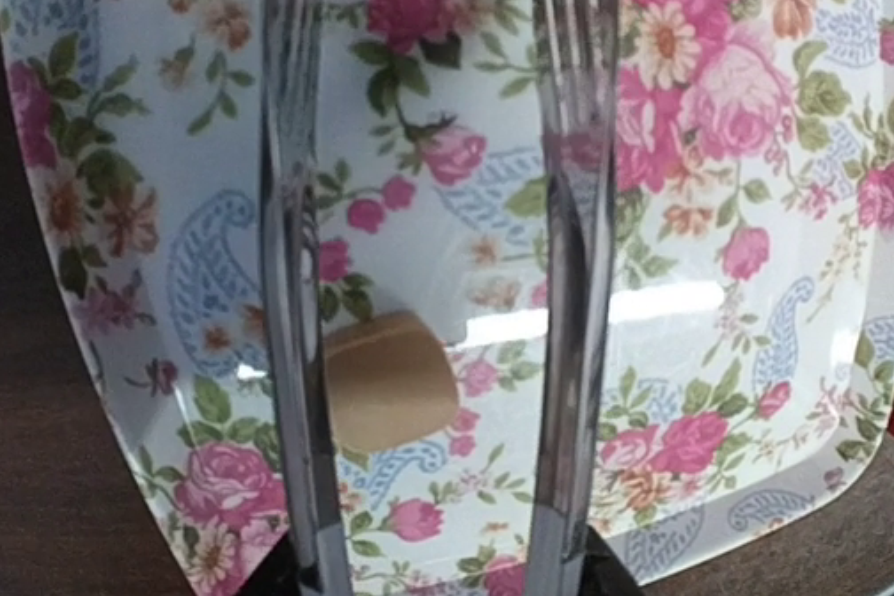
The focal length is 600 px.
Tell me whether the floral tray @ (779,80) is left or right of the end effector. Right, that's it.
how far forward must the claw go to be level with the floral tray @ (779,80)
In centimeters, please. The floral tray @ (779,80) is 6.5 centimeters ahead.
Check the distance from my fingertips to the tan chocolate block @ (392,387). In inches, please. About 1.4 inches straight-line.
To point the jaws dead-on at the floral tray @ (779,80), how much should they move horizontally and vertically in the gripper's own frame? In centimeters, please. You'd move 8.0 centimeters right and 7.2 centimeters up.
